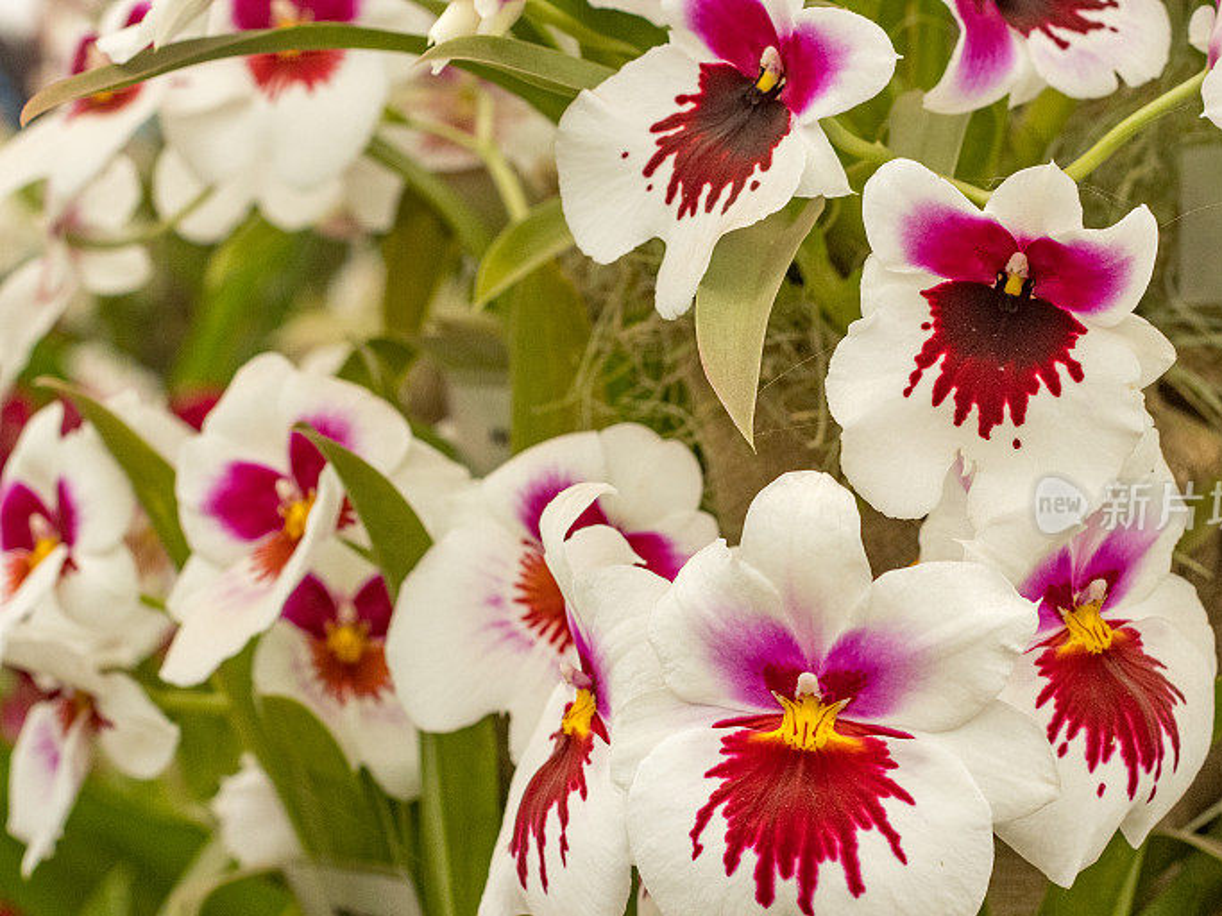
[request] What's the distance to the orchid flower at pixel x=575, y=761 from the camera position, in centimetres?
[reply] ~41.3 centimetres
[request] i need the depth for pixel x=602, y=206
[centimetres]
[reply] ~41.1 centimetres
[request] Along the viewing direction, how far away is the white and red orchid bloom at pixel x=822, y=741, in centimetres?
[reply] ~38.6 centimetres
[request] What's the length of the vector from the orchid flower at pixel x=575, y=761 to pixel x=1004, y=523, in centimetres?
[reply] ~9.3 centimetres
